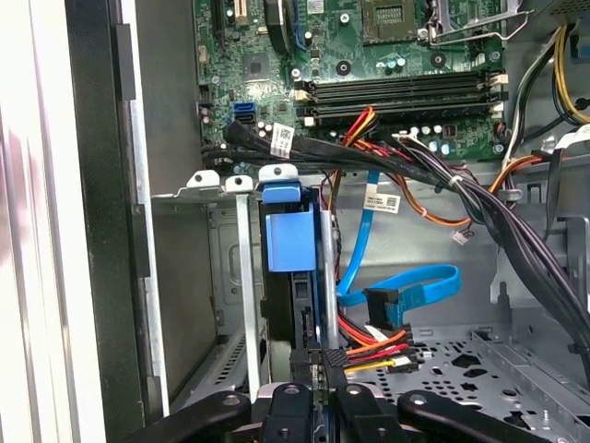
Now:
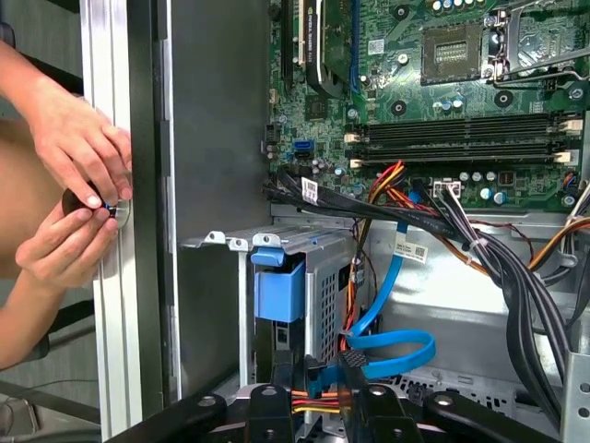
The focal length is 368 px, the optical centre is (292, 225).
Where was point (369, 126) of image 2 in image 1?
[316, 85]
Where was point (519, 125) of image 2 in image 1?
[455, 83]
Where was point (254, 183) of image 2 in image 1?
[193, 149]
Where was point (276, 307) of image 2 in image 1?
[295, 254]
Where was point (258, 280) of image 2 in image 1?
[270, 223]
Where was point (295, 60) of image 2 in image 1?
[230, 13]
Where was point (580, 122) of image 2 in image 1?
[506, 76]
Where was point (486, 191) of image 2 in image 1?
[434, 143]
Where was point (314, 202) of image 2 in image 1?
[286, 154]
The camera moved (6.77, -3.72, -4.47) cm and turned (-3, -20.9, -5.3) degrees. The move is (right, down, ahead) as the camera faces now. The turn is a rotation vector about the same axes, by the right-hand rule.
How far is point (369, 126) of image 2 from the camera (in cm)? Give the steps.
In image 1: (316, 85)
Lens distortion: small
Without the rotation = (316, 85) rotated by (3, 20.9, 5.3) degrees = (479, 56)
Disparity in x = 479 - 369 = 110 px
Pixels from centre = 479 - 292 = 187 px
Depth = (focal length * move right - pixels from centre * move ahead) / disparity = (368 * 6.77 - 187 * (-4.47)) / 110 = (2491.36 - (-835.89)) / 110 = 3327.25 / 110 = 30.2 cm
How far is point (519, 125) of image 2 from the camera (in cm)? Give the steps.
In image 1: (455, 83)
Lens distortion: small
Without the rotation = (455, 83) rotated by (3, 20.9, 5.3) degrees = (685, 42)
Disparity in x = 685 - 519 = 166 px
Pixels from centre = 685 - 292 = 393 px
Depth = (focal length * move right - pixels from centre * move ahead) / disparity = (368 * 6.77 - 393 * (-4.47)) / 166 = (2491.36 - (-1756.71)) / 166 = 4248.07 / 166 = 25.6 cm
